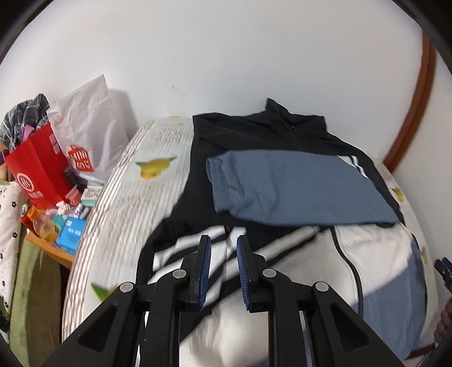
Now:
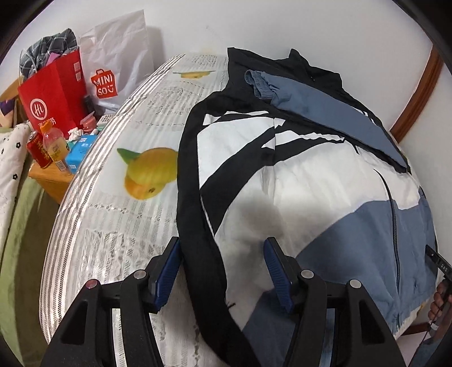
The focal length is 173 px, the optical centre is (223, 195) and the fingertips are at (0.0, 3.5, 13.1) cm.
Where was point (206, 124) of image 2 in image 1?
[155, 269]
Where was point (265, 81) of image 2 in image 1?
[225, 178]
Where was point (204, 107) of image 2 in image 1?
[152, 247]
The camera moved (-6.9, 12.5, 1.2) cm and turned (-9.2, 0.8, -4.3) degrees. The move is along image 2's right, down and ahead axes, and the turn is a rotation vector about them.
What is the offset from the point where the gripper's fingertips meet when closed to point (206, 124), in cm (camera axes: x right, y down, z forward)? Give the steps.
Match in image 1: (155, 269)
Lens distortion: too large to triangulate
Depth by eye ≈ 16.8 cm
Right of the camera ≈ -1.7 cm
Down from the camera ≈ -7.3 cm
From the fingertips = (right, down, depth) - fingertips = (-1.7, -7.3, 16.8) - (0.0, 3.5, 13.1) = (-1.7, -10.8, 3.7) cm
Between the fingers? no
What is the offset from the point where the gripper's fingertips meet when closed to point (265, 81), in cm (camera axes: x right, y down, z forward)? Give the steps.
Match in image 1: (225, 178)
Lens distortion: too large to triangulate
Depth by eye ≈ 23.2 cm
Right of the camera ≈ 6.9 cm
Down from the camera ≈ -18.7 cm
From the fingertips = (right, down, depth) - fingertips = (6.9, -18.7, 23.2) - (0.0, 3.5, 13.1) = (6.9, -22.2, 10.1) cm
Between the fingers? no
